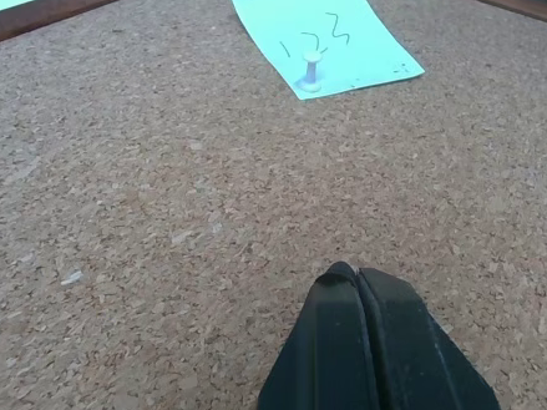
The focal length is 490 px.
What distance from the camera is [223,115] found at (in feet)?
0.521

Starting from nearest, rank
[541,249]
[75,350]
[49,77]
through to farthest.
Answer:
[75,350] < [541,249] < [49,77]

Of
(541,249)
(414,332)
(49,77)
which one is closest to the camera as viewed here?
(414,332)

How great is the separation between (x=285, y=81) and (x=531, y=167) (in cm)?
8.5

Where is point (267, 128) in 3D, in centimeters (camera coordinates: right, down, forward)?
(-0.2, -2.3, 15.4)

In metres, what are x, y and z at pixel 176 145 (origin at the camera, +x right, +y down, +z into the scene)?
(-0.028, -0.017, 0.147)

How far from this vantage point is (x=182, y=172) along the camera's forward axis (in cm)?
13.8

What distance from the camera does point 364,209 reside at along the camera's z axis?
129 mm

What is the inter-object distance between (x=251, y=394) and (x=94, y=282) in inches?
1.72

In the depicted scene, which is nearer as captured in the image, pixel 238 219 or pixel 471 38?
pixel 238 219

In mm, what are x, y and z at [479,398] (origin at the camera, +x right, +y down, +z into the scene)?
(28, 26, 63)

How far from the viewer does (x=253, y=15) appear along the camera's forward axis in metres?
0.212

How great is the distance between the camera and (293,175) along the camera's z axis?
0.138m

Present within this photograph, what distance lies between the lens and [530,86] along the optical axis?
0.181m

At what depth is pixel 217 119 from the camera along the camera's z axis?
15.7cm

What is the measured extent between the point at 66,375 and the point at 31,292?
0.023 meters

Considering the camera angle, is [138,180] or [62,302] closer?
[62,302]

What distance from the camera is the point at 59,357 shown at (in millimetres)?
97

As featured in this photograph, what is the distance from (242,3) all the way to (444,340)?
18.2 centimetres

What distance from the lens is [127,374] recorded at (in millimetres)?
94

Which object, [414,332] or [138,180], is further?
[138,180]

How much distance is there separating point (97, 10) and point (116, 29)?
20mm

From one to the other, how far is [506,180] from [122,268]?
0.108 meters
